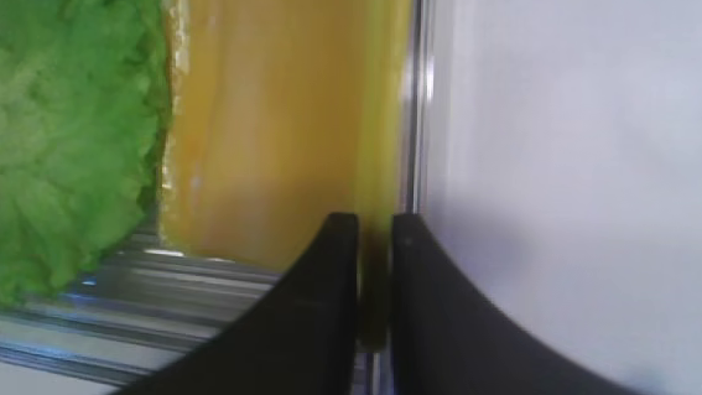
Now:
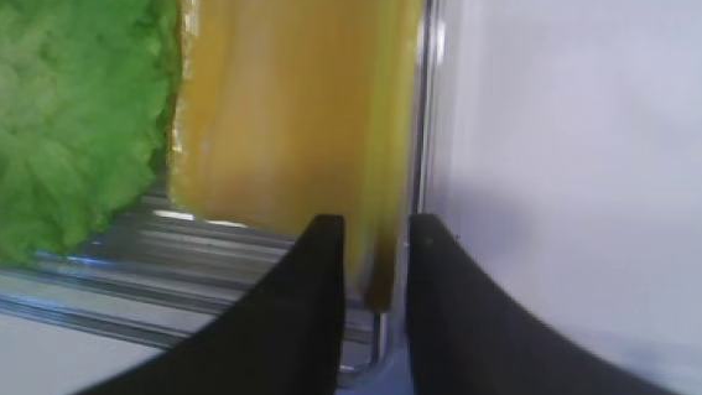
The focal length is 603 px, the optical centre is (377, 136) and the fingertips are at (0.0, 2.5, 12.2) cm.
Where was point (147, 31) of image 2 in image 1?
[137, 68]
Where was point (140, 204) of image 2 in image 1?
[129, 243]
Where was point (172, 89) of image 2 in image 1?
[162, 125]
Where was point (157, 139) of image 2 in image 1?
[147, 176]
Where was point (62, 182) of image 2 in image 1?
[50, 221]
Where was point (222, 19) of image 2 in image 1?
[211, 54]
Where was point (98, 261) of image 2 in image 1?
[86, 299]
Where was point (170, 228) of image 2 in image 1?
[159, 266]
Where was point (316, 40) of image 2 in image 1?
[305, 77]
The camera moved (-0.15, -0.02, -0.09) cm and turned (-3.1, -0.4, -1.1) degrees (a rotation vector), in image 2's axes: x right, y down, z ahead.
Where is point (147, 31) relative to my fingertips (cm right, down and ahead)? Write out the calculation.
Same point in image 1: (137, 68)
Lens distortion: small
Without the rotation = (137, 68) rotated by (3.1, 0.4, 1.1) degrees = (142, 30)
Parallax in x = 142 − 147 = -5 px, too small to triangulate
Depth ≈ 18.2 cm
Right of the camera = (x − centre x) × depth / focal length = (147 − 377) × 18.2 / 603 = -6.9 cm
Down from the camera = (y − centre y) × depth / focal length = (31 − 136) × 18.2 / 603 = -3.2 cm
Offset = (right, down, depth) − fingertips = (-6.9, -3.2, 18.2) − (0.0, 2.5, 12.2) = (-6.9, -5.7, 6.0) cm
Would the fingertips close on that exact spot? no
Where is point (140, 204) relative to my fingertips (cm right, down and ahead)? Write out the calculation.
Same point in image 1: (129, 243)
Lens distortion: small
Without the rotation = (129, 243) rotated by (3.1, 0.4, 1.1) degrees = (134, 205)
Parallax in x = 134 − 140 = -6 px, too small to triangulate
Depth ≈ 21.2 cm
Right of the camera = (x − centre x) × depth / focal length = (140 − 377) × 21.2 / 603 = -8.3 cm
Down from the camera = (y − centre y) × depth / focal length = (204 − 136) × 21.2 / 603 = 2.4 cm
Offset = (right, down, depth) − fingertips = (-8.3, 2.4, 21.2) − (0.0, 2.5, 12.2) = (-8.3, -0.1, 9.0) cm
Would the fingertips close on that exact spot? no
